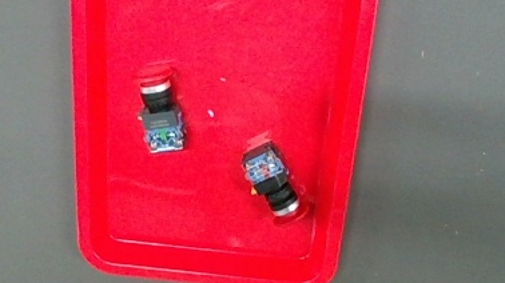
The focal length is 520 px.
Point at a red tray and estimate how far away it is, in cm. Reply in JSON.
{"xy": [263, 31], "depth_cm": 47.4}
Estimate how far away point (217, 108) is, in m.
0.501
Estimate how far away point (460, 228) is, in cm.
51.8
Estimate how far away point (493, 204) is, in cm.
50.7
